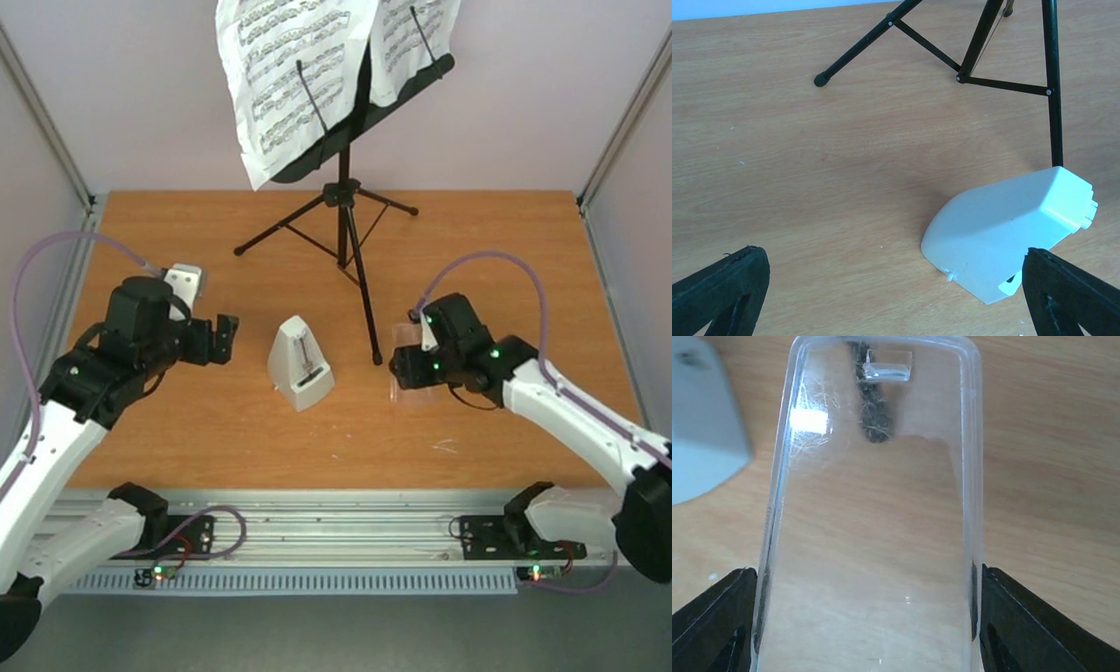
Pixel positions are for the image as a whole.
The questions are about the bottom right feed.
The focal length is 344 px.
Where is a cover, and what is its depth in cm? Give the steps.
Location: (875, 495)
Edge pixels: (769, 495), (982, 499)
Apparent size = √((982 − 769)² + (499 − 495)²) = 213 px
True size ≈ 13.4 cm
Depth = focal length × true size ÷ apparent size = 344 × 13.4 ÷ 213 = 21.6 cm
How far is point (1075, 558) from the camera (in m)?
0.182
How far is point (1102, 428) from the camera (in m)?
0.185
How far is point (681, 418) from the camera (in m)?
0.193
